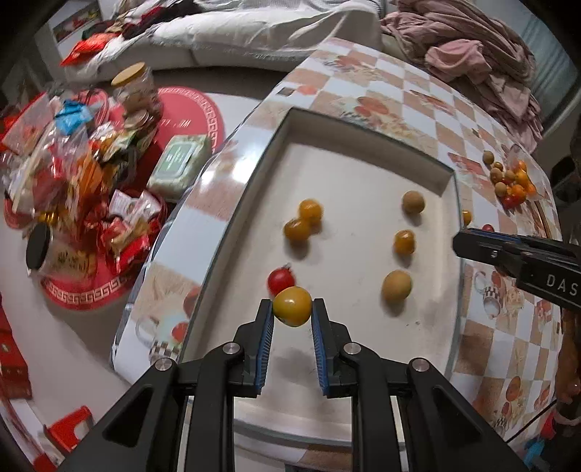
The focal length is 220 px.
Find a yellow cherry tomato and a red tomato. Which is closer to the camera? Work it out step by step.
Yellow cherry tomato: at (291, 305), depth: about 10.7 cm
Red tomato: at (281, 277), depth: about 16.2 cm
Comparison: 10.7 < 16.2
Closer: yellow cherry tomato
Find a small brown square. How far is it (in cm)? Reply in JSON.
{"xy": [446, 136], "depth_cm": 27.5}
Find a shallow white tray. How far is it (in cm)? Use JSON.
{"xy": [358, 171], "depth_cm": 22.5}
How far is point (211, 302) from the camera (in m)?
0.166
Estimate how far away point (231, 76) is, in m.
1.072
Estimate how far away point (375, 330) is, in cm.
17.1
